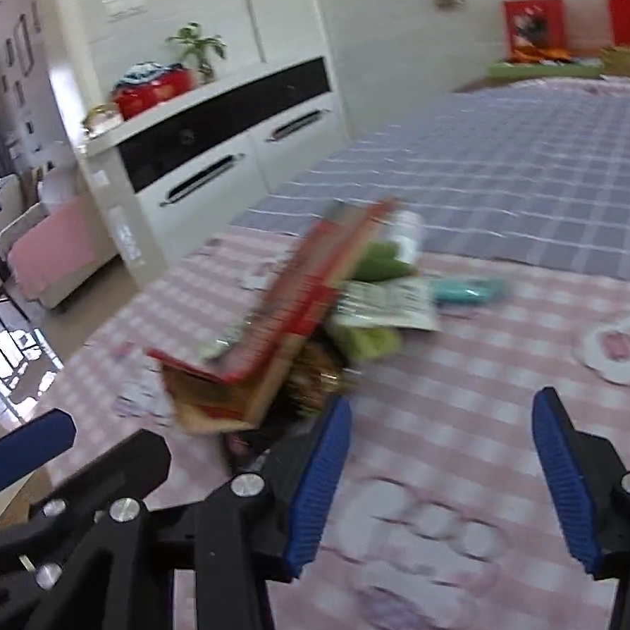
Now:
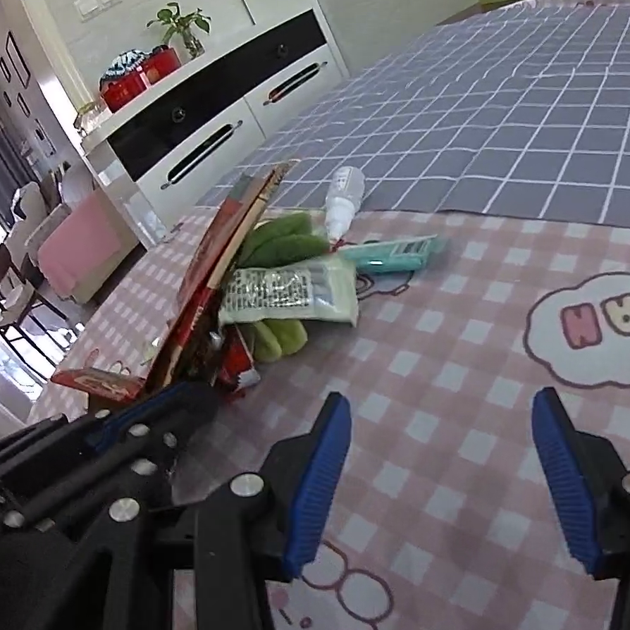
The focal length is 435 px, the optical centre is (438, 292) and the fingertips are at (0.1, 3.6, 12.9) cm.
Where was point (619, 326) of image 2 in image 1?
out of view
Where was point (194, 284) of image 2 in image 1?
[301, 285]
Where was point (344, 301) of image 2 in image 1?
[433, 317]
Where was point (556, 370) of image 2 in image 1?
[602, 374]
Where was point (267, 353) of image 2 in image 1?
[360, 355]
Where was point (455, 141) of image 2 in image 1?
[492, 203]
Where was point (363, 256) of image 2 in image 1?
[441, 285]
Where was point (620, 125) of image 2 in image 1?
[629, 205]
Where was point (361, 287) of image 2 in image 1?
[438, 310]
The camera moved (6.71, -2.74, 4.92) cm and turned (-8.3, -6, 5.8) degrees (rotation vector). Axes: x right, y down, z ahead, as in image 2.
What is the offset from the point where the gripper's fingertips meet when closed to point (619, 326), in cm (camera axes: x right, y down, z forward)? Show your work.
In image 1: out of view, so can't triangulate
Depth by eye ≈ 16.6 cm
Right of the camera ≈ 7.3 cm
Down from the camera ≈ 1.4 cm
Offset = (right, down, depth) - fingertips = (7.3, 1.4, 16.6) - (0.1, 3.6, 12.9) = (7.2, -2.2, 3.7) cm
If I closed now, would that point be between the fingertips? no
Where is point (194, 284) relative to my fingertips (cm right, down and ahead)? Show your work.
In image 1: (301, 285)
Lens distortion: too large to triangulate
Depth by eye ≈ 18.2 cm
Right of the camera ≈ -11.5 cm
Down from the camera ≈ -0.4 cm
Offset = (right, down, depth) - fingertips = (-11.5, -0.4, 18.2) - (0.1, 3.6, 12.9) = (-11.6, -4.0, 5.3) cm
If I closed now, would that point be between the fingertips? no
